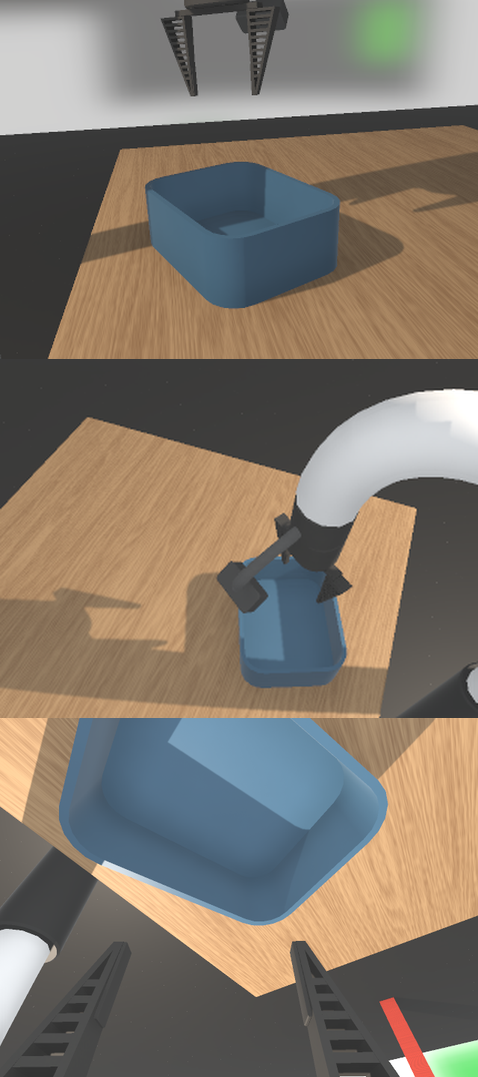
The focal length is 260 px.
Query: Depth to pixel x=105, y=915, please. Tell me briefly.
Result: The camera is 1429 millimeters from pixel x=105, y=915.
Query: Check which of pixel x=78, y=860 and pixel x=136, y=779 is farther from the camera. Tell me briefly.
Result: pixel x=78, y=860
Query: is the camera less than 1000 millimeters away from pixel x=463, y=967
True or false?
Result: false
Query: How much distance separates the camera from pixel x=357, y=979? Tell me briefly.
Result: Approximately 2072 millimeters.
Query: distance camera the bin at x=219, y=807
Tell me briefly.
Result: I'd estimate 259 millimeters.
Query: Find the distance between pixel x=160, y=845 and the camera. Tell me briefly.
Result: Roughly 262 millimeters from the viewpoint.
